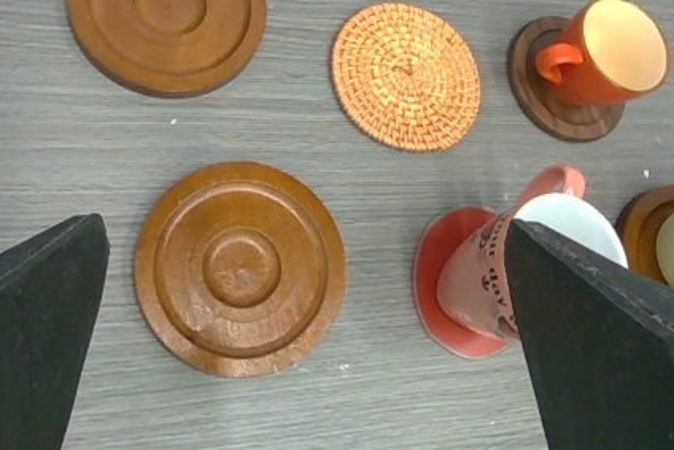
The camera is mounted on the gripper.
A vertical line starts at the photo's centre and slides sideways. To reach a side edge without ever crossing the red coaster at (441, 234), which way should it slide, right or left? left
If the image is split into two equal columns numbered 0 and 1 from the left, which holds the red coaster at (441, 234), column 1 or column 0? column 1
